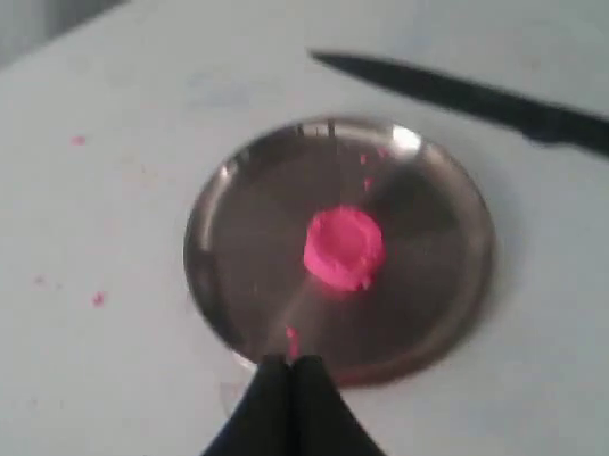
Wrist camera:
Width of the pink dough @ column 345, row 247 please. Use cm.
Just about 6.7 cm.
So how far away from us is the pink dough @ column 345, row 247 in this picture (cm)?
46.4 cm or so.
